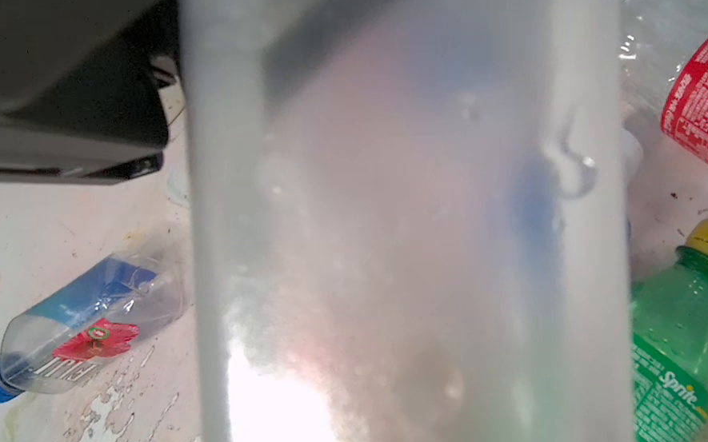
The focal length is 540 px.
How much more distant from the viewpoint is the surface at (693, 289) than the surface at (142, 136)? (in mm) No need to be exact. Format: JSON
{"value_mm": 109}
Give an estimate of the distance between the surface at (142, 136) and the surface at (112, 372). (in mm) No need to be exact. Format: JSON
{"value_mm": 385}
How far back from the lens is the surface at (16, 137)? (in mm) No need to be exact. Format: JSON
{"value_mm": 82}
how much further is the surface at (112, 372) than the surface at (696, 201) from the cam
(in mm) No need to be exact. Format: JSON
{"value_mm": 181}
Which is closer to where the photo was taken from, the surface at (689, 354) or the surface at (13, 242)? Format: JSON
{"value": "surface at (689, 354)"}
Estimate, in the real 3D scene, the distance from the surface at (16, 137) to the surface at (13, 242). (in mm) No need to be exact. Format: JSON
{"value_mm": 579}
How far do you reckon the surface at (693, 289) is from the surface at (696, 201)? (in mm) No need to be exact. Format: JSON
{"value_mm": 69}
